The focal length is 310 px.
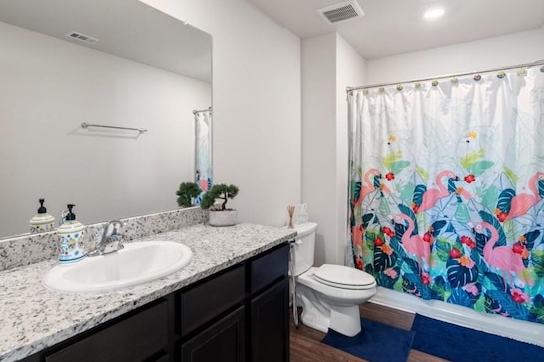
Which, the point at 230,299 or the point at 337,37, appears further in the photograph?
the point at 337,37

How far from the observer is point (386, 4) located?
7.22 ft

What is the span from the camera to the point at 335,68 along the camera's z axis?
265cm

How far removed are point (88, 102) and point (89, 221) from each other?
51 centimetres

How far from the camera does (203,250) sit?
4.17 feet

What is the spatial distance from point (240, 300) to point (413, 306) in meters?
2.04

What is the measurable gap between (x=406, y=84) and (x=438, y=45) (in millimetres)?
737

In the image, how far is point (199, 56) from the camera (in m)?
1.73

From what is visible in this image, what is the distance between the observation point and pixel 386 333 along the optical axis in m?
2.34

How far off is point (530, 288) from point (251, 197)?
2.05m

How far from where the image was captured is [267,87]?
2328 mm

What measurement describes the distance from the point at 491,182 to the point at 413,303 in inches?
45.7

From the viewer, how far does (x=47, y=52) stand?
1113 mm

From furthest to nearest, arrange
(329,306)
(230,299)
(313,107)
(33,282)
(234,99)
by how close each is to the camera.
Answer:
(313,107) → (329,306) → (234,99) → (230,299) → (33,282)

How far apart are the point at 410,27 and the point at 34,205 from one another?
288 cm

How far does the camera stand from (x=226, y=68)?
1910 millimetres

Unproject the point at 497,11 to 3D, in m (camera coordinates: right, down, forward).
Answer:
(1.69, -1.28, 2.34)

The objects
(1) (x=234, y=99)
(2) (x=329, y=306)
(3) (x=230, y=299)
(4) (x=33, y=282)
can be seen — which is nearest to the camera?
(4) (x=33, y=282)

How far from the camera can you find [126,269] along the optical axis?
1.21 meters

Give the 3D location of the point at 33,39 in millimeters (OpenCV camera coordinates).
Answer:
(-893, -530, 1078)

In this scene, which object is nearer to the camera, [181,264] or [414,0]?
[181,264]

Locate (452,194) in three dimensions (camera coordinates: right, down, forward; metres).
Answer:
(1.40, 0.10, 2.48)

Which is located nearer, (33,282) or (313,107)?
(33,282)
